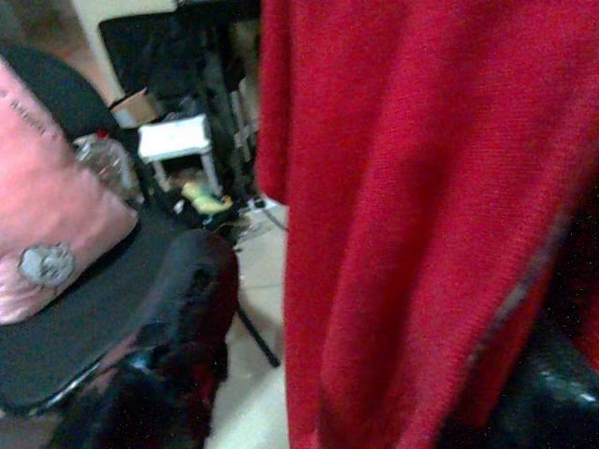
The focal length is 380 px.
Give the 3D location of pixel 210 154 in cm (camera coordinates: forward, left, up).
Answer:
(130.0, 31.6, 23.4)

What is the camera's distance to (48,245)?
0.61 meters

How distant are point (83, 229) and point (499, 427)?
0.72m

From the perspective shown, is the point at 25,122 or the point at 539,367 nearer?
the point at 539,367

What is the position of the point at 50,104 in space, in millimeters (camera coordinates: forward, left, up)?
(642, 433, 204)

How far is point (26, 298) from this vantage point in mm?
607

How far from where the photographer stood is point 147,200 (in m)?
0.85

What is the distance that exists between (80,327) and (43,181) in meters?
0.25

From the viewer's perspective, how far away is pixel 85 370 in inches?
20.99

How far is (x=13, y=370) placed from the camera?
55.0cm

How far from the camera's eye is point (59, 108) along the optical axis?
0.65 m

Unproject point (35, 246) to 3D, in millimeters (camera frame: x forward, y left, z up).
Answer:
(602, 430, -39)

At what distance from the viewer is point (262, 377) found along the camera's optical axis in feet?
2.89

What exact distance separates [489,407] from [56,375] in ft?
2.08

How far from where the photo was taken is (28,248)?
59.7cm

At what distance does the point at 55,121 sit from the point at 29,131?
0.05m

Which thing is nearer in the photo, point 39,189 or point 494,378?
point 494,378

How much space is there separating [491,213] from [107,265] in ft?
2.49

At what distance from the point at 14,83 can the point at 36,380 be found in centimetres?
45.9

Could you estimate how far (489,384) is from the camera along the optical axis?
60 mm
